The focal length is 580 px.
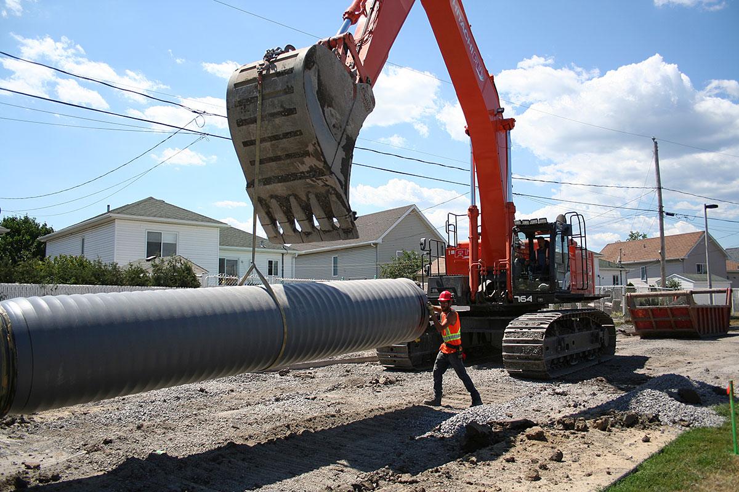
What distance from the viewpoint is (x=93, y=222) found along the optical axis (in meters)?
27.4

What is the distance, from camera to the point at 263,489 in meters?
5.27

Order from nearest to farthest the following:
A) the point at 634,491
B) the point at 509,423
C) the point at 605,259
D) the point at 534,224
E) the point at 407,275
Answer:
the point at 634,491 < the point at 509,423 < the point at 534,224 < the point at 407,275 < the point at 605,259

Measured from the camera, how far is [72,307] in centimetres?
517

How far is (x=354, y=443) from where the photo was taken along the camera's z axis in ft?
22.2

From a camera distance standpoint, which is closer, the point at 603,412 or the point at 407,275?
the point at 603,412

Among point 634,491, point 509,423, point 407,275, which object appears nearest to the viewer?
point 634,491

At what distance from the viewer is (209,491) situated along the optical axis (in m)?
5.21

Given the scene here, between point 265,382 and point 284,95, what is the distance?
6190 mm

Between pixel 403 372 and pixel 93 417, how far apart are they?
589cm

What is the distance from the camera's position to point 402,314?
8039 mm

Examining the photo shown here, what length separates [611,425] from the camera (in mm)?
7395

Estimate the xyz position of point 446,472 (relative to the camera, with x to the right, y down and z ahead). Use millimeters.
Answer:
(752, 2209, 5668)

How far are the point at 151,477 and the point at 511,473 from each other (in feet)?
11.3

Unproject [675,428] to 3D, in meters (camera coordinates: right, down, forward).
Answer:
(3.85, 2.30, 7.32)

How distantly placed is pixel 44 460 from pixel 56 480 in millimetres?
1145

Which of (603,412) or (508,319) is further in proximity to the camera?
(508,319)

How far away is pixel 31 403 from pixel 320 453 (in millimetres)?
2915

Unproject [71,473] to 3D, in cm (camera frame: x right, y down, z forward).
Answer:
(-294, 225, 576)

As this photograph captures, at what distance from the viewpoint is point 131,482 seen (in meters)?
5.34

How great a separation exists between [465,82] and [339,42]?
4.50m

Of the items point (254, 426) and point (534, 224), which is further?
point (534, 224)

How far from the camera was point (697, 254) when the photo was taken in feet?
194
